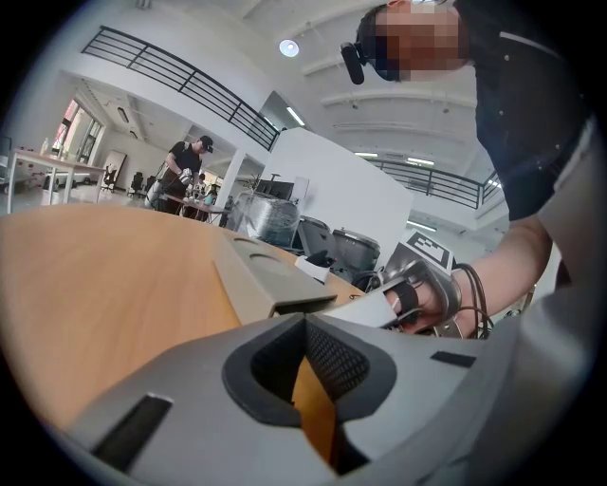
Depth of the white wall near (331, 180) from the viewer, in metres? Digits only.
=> 3.24
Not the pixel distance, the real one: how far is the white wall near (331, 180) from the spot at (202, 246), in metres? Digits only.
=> 3.32
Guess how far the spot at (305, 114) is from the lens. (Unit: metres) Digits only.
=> 5.16
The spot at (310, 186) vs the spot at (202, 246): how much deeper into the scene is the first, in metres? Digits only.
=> 3.15
